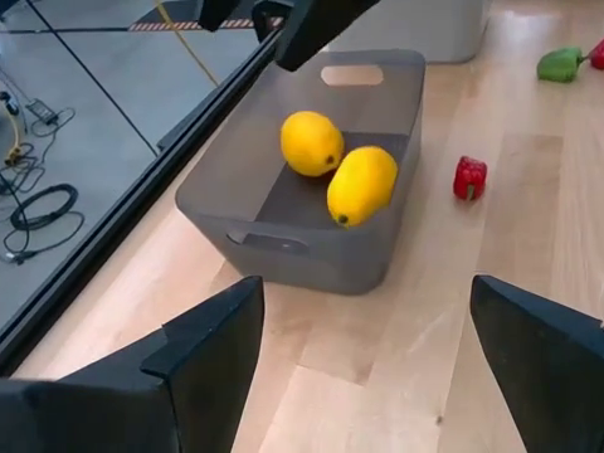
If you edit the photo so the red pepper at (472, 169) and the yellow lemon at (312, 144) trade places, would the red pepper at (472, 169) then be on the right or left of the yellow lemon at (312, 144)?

left

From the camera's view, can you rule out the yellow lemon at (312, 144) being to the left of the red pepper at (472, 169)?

no

